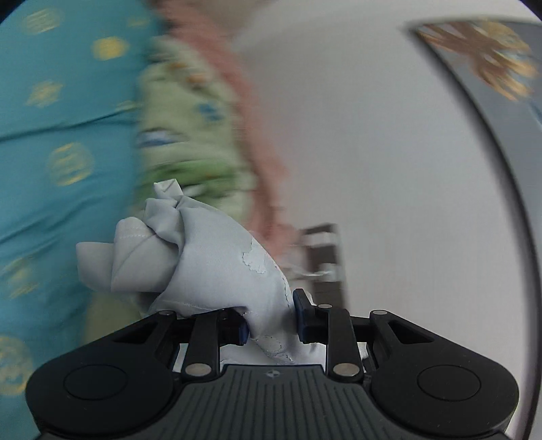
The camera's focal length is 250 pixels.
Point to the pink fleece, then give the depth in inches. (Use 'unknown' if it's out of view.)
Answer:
(257, 142), 22.0in
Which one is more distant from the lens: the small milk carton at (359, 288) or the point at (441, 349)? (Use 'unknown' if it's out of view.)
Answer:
unknown
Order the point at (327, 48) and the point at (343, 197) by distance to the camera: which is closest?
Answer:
That would be the point at (343, 197).
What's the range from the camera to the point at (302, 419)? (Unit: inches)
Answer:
The camera is 1.7in from the point at (302, 419).
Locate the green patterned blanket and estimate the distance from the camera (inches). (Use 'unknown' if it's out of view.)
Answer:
(190, 129), 18.6in
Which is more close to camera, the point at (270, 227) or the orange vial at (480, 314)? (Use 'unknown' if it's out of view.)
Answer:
unknown
